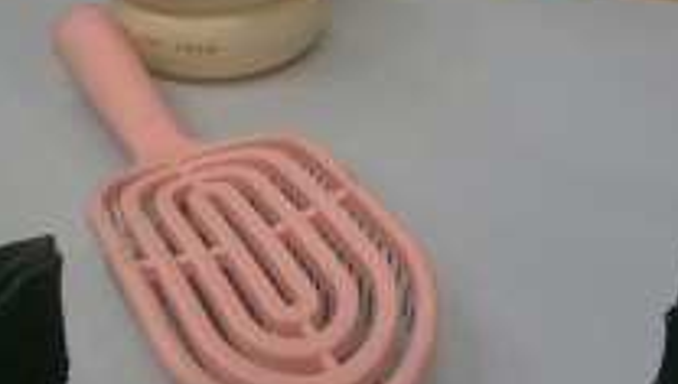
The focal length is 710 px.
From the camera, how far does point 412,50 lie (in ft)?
1.141

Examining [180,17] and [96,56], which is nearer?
[96,56]

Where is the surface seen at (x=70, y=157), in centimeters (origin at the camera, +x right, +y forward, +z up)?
(-10.6, 27.3, 1.3)

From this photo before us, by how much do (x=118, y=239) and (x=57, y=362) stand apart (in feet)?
0.349

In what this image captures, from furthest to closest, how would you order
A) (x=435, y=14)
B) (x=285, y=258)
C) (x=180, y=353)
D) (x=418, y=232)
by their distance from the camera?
(x=435, y=14) > (x=418, y=232) > (x=285, y=258) > (x=180, y=353)

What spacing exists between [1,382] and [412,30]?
0.318 metres

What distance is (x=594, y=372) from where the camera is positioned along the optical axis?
0.645ft

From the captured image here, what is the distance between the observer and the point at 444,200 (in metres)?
0.256

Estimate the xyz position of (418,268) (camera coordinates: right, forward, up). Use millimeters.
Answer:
(20, 180, -20)

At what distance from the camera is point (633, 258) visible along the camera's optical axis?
0.234 meters

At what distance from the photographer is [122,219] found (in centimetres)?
20.0

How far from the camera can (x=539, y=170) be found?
27.0 cm

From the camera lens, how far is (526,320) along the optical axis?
0.696ft

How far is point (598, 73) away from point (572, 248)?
124mm

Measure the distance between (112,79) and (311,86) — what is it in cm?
9.0

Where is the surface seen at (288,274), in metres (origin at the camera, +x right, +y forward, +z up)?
(-0.013, 0.180, -0.021)

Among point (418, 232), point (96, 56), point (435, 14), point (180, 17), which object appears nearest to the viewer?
point (418, 232)

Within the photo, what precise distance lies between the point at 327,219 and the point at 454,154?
0.099m

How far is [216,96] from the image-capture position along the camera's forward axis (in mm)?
312

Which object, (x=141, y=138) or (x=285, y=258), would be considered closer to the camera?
(x=285, y=258)

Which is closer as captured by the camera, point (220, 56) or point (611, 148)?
point (611, 148)

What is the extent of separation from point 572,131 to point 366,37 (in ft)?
0.381

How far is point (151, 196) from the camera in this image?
0.703 ft
